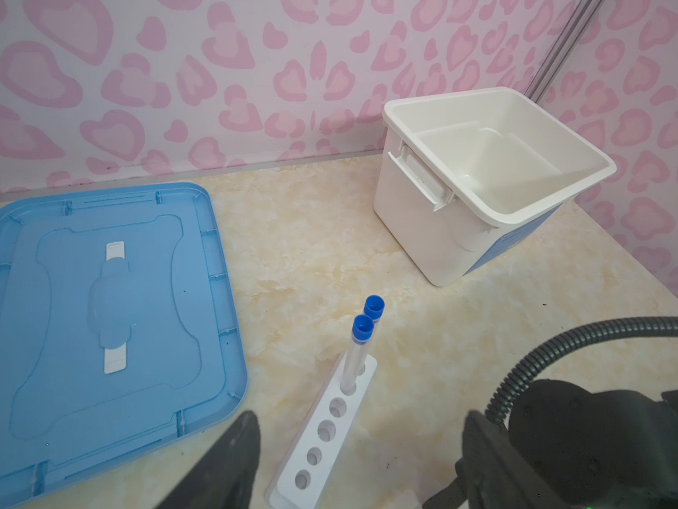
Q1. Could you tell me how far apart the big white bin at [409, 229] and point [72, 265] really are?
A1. 438 millimeters

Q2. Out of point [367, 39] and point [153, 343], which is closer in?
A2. Point [153, 343]

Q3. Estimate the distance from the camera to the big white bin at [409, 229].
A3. 461 millimeters

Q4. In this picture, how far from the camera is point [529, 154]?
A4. 540 millimeters

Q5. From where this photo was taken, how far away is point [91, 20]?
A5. 366 millimeters

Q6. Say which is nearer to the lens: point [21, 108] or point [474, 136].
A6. Point [21, 108]

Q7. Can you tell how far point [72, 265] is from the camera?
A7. 385 millimeters

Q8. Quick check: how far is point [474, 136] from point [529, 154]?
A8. 106 millimeters

